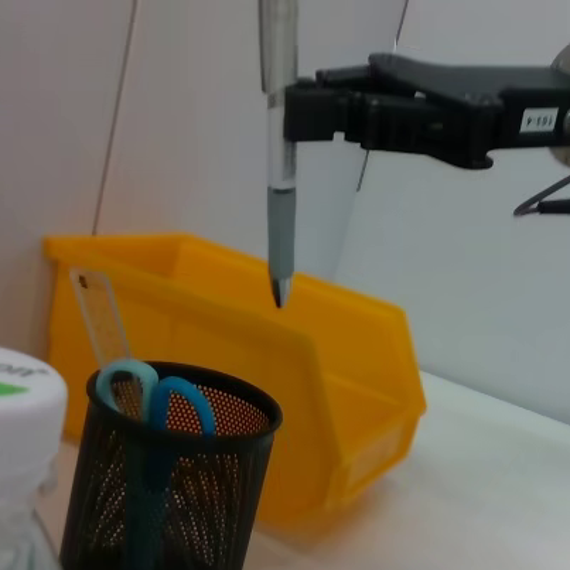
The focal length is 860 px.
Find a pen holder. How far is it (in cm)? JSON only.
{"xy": [163, 501], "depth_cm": 34.2}
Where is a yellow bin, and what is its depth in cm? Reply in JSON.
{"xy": [333, 354], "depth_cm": 59.2}
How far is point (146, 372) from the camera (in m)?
0.337
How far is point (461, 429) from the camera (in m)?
0.759
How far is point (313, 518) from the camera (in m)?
0.520
